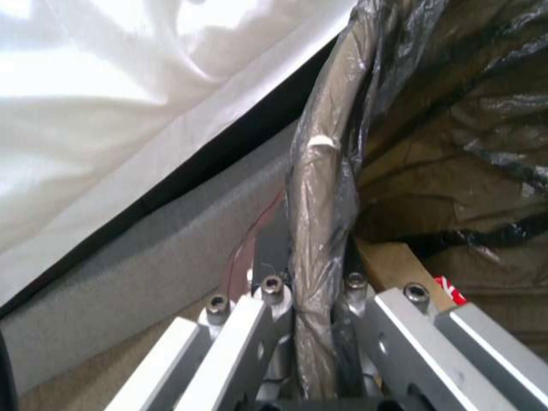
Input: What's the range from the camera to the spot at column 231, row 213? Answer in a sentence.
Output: The spot at column 231, row 213 is at a depth of 45.5 centimeters.
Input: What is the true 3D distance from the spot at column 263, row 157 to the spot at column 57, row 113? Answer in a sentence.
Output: As the crow flies, the spot at column 263, row 157 to the spot at column 57, row 113 is 28.5 centimeters.
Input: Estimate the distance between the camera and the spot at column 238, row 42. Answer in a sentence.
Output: The spot at column 238, row 42 lies at roughly 30.0 centimeters from the camera.
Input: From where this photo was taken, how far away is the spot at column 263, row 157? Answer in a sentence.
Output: The spot at column 263, row 157 has a depth from the camera of 46.7 centimeters.
